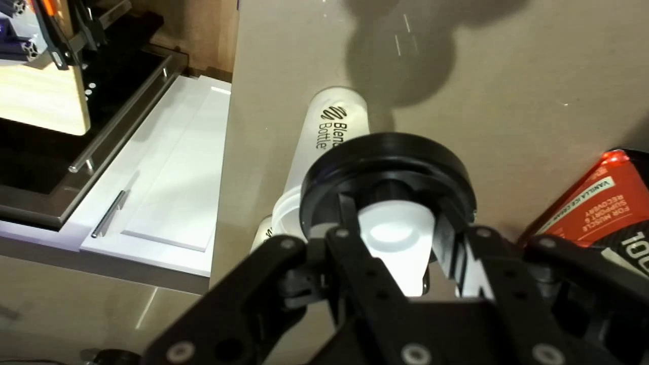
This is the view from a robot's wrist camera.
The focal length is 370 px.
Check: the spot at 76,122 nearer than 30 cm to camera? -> no
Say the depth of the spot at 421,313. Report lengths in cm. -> It's about 8.8 cm away.
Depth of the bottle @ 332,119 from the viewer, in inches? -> Estimated at 14.1 in.
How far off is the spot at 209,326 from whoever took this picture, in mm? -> 86 mm from the camera.
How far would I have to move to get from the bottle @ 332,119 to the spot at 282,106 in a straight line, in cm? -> Approximately 10.2 cm.
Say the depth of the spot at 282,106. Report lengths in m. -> I'd estimate 0.436 m.
